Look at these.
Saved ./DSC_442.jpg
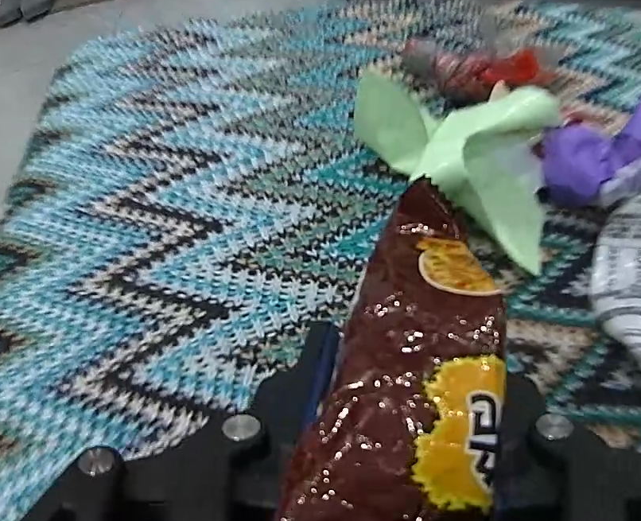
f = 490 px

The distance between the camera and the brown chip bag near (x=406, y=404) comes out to 0.077 meters.
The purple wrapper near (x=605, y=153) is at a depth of 0.176 meters.
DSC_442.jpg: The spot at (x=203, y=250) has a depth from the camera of 0.183 meters.
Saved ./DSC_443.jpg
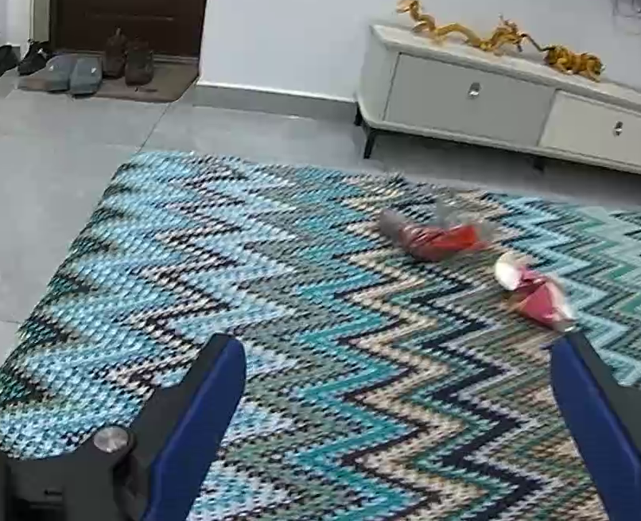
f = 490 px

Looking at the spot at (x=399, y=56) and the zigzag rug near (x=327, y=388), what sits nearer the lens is the zigzag rug near (x=327, y=388).
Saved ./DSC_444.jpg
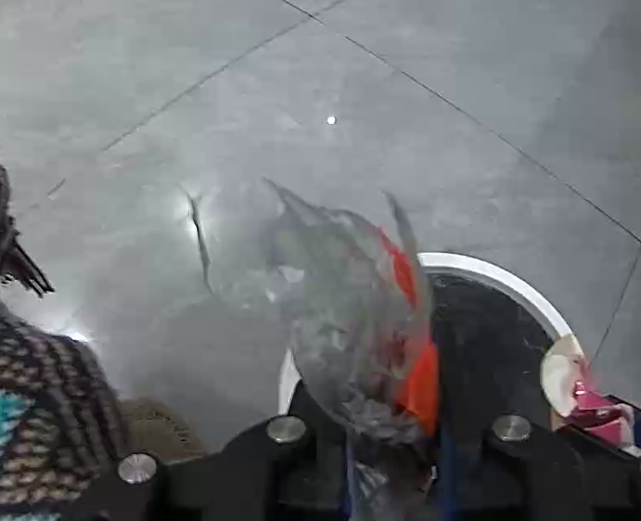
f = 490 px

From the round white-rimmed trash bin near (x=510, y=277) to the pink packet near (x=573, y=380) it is 0.215 meters.
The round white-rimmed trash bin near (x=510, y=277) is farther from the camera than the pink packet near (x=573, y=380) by 0.205 meters.
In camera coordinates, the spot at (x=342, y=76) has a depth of 0.861 meters.
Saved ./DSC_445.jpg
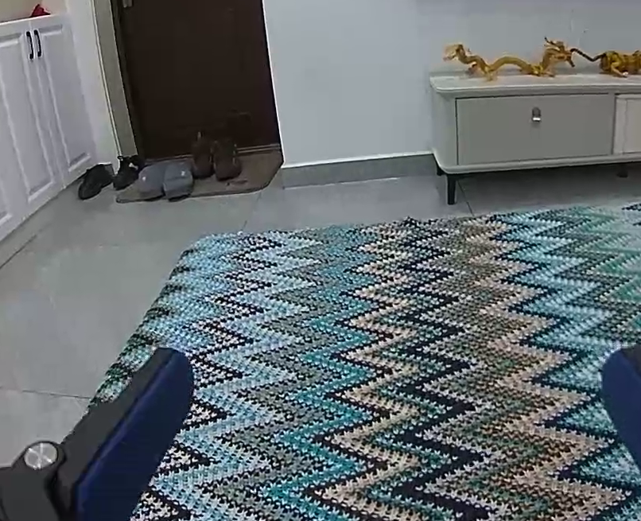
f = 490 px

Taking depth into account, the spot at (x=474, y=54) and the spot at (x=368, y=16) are 0.401 meters apart.
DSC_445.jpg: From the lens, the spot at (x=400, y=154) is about 1.832 meters away.
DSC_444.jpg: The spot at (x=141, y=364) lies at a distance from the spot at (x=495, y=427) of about 0.592 meters.
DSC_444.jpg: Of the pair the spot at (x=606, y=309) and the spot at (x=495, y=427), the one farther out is the spot at (x=606, y=309).
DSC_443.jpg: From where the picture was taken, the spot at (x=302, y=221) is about 0.382 meters away.
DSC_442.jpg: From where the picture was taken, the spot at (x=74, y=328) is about 0.162 meters away.
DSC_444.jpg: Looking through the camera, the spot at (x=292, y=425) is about 0.083 meters away.
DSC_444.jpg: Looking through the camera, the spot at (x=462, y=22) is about 0.990 meters away.
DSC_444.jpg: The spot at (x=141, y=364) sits 0.596 meters from the camera.
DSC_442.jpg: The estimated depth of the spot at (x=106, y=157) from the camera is 0.217 meters.
